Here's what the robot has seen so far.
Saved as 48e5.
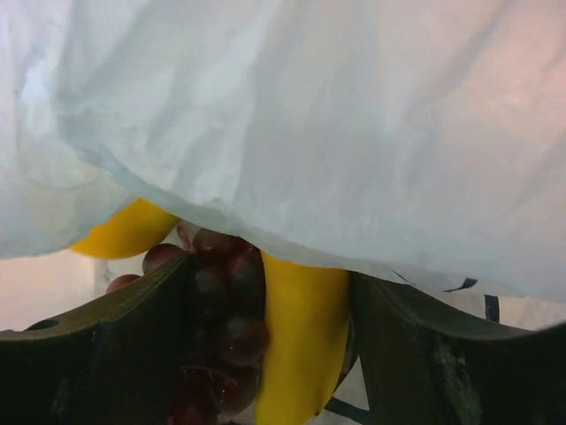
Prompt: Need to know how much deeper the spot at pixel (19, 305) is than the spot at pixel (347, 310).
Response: 132 millimetres

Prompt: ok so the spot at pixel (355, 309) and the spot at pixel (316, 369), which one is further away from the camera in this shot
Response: the spot at pixel (316, 369)

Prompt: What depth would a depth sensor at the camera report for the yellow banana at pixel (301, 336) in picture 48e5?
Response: 114 millimetres

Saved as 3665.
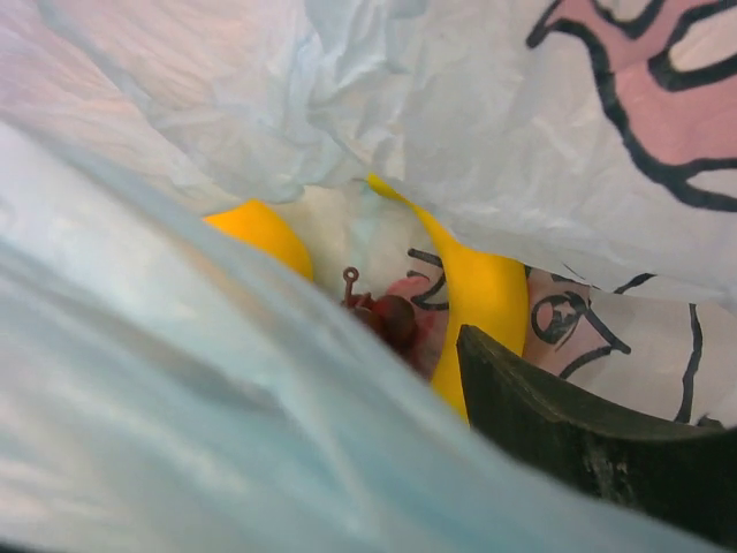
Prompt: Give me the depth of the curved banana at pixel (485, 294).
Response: 182 millimetres

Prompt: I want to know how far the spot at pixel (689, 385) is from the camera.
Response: 176 millimetres

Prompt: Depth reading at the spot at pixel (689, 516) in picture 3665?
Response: 41 millimetres

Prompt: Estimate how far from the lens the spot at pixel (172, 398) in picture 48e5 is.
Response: 94 millimetres

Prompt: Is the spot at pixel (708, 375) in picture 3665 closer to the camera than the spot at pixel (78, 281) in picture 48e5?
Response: yes

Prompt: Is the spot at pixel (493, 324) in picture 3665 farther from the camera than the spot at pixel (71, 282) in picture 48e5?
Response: no

